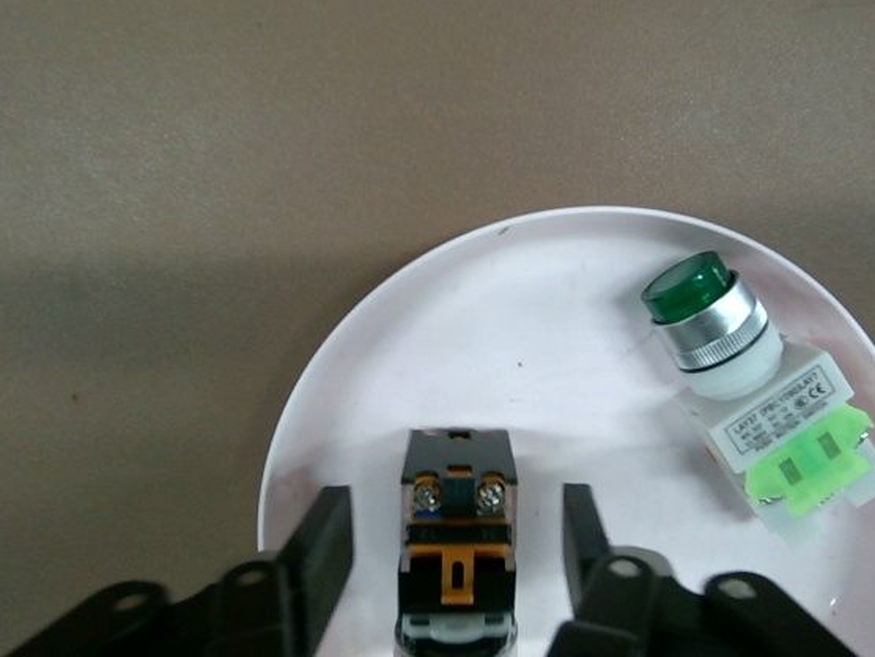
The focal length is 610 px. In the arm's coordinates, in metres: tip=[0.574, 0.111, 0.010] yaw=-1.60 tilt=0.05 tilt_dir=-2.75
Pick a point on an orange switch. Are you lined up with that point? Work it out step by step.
Orange switch: at (458, 552)
Spot straight below the gripper: (457, 516)
Offset right in the picture: about 0.001 m
Offset up in the picture: about -0.002 m
Picture right, in the arm's axes = (cos(yaw), sin(yaw)) = (cos(-1.60), sin(-1.60)) = (-0.029, -1.000)
Picture up, in the arm's axes = (-sin(yaw), cos(yaw)) = (1.000, -0.029)
Move = offset right * picture right + offset up * picture up = 0.001 * (-0.029, -1.000) + (-0.002) * (1.000, -0.029) = (-0.002, -0.001) m
New position = tip + move = (0.574, 0.111) + (-0.002, -0.001) = (0.572, 0.110) m
Distance to move = sqrt((-0.002)^2 + (-0.001)^2) = 0.002 m
Lined up (within 0.02 m)? 0.002 < 0.02, so yes
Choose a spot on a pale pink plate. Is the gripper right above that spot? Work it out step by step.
Pale pink plate: at (507, 320)
Spot straight below the gripper: (457, 516)
Offset right in the picture: about 0.016 m
Offset up in the picture: about 0.049 m
Picture right, in the arm's axes = (cos(yaw), sin(yaw)) = (cos(-1.60), sin(-1.60)) = (-0.029, -1.000)
Picture up, in the arm's axes = (-sin(yaw), cos(yaw)) = (1.000, -0.029)
Move = offset right * picture right + offset up * picture up = 0.016 * (-0.029, -1.000) + 0.049 * (1.000, -0.029) = (0.049, -0.017) m
New position = tip + move = (0.574, 0.111) + (0.049, -0.017) = (0.623, 0.094) m
Distance to move = sqrt(0.049^2 + (-0.017)^2) = 0.052 m
Lined up (within 0.02 m)? 0.052 >= 0.02, so no
